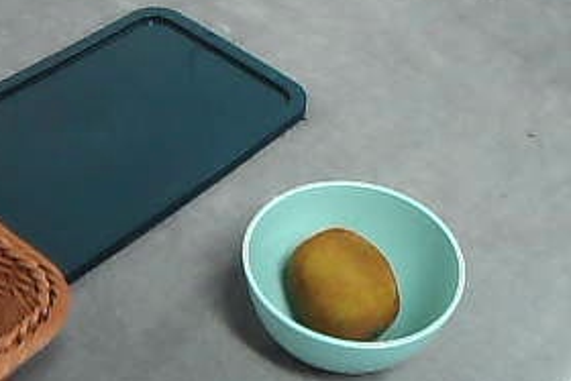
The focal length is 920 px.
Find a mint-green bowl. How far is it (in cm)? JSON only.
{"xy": [423, 253], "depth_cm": 52.9}
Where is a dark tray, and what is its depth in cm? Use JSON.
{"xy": [82, 149], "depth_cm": 59.8}
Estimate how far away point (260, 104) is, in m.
0.651
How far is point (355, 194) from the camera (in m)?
0.545
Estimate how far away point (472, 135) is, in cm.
66.1
